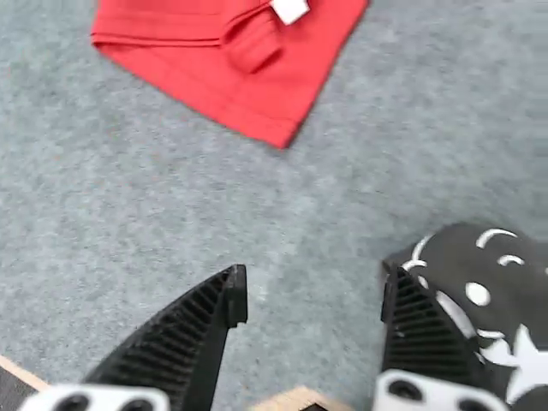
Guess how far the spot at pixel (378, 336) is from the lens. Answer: 238 millimeters
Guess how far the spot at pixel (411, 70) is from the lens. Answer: 235 millimeters
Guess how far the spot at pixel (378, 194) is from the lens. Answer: 238 millimeters
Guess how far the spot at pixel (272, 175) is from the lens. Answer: 244 millimeters
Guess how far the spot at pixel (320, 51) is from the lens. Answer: 236 millimeters
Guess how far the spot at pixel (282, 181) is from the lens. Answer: 243 millimeters
